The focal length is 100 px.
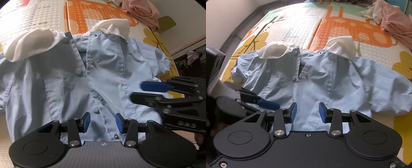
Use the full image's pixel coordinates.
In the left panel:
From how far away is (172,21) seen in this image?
91.2cm

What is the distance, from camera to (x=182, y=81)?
0.457 ft

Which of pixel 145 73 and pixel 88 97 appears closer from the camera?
pixel 88 97

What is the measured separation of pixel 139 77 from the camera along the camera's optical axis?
240 mm

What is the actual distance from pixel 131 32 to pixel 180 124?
0.41 meters

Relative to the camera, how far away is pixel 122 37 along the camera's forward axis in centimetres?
22.4

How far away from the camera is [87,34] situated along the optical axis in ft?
0.69

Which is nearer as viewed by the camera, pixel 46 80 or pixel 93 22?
pixel 46 80

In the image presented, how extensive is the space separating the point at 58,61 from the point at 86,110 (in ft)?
0.34

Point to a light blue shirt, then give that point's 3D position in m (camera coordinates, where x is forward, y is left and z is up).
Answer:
(109,77), at (0.215, -0.010, 0.027)

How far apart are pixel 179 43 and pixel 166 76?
144.0 cm

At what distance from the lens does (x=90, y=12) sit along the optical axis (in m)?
0.28

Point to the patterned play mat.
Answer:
(38, 15)

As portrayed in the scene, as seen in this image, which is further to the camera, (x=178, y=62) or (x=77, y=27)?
(x=178, y=62)

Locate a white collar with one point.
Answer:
[29, 44]

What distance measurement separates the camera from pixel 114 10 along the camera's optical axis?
365 millimetres

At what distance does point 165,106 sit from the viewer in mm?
109

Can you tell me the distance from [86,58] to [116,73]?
0.08 m

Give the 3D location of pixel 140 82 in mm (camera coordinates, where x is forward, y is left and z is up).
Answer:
(235, -91, 20)

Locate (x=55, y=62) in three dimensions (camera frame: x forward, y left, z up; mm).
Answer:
(153, 90, 49)
